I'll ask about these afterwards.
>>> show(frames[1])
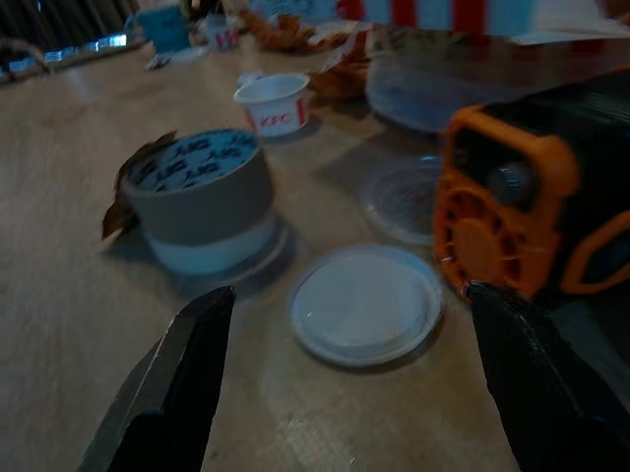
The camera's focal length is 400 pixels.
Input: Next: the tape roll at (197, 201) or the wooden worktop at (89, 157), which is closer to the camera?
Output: The tape roll
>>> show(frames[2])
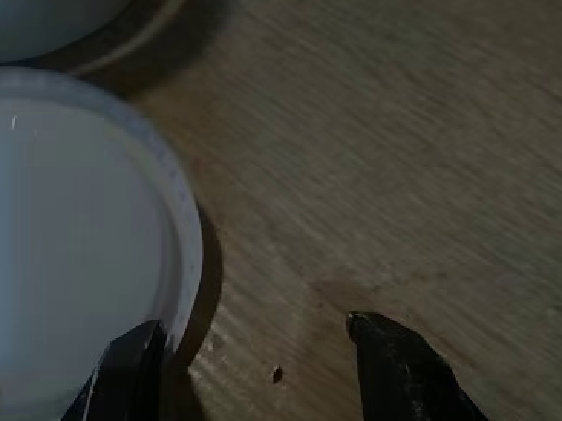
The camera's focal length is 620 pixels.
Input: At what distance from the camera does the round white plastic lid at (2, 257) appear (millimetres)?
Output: 115 millimeters
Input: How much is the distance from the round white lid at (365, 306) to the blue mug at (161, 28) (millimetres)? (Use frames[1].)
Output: 789 millimeters
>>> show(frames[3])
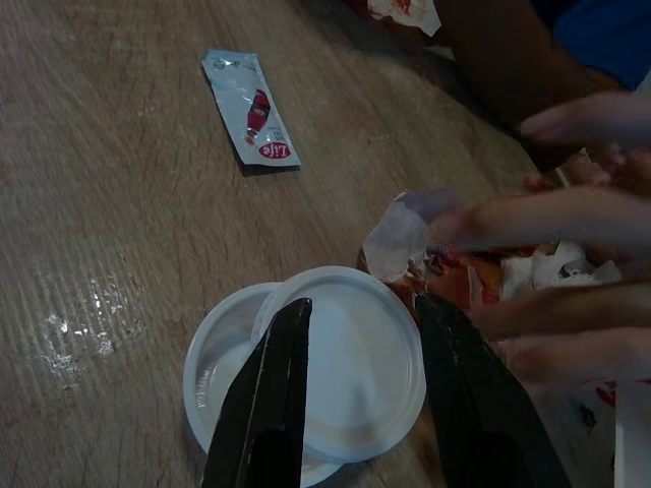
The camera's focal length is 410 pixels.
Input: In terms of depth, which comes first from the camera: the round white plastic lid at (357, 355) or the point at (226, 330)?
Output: The round white plastic lid at (357, 355)
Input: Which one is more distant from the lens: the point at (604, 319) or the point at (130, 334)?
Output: The point at (130, 334)
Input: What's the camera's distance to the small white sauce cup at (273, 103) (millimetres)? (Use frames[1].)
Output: 350 millimeters
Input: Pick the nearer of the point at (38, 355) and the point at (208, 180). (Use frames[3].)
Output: The point at (38, 355)
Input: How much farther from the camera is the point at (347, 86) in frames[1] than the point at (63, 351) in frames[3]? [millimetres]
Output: 230 millimeters
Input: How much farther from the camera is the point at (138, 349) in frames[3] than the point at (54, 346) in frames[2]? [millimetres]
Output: 61 millimeters
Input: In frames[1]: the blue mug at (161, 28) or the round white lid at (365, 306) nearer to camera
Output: The round white lid
